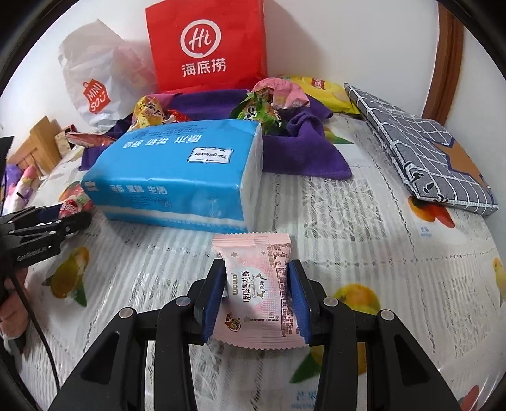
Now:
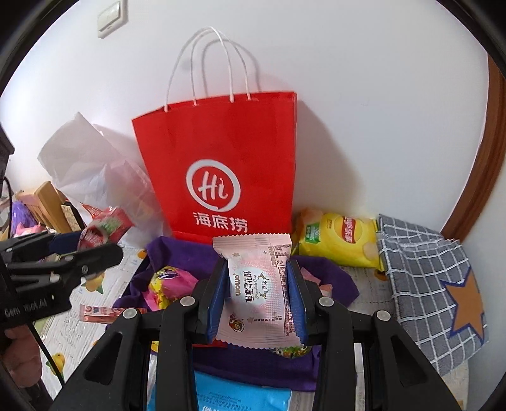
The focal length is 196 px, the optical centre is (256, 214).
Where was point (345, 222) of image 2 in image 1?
[314, 79]
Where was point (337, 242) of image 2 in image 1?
[308, 87]
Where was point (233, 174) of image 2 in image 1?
[216, 25]
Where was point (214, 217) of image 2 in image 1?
[199, 63]
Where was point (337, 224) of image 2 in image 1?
[307, 79]
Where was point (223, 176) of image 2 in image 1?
[208, 28]
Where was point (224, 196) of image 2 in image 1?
[208, 42]
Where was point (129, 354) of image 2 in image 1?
on the gripper
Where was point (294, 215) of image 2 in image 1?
hidden
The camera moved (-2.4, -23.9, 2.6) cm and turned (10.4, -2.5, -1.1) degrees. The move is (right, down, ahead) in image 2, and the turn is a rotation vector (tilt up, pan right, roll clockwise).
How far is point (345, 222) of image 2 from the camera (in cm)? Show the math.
Match in image 1: (314, 79)
Lens distortion: too large to triangulate
Estimated depth ≈ 34.9 cm
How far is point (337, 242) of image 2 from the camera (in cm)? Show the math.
Match in image 1: (308, 87)
Lens distortion: too large to triangulate
Estimated depth ≈ 32.3 cm
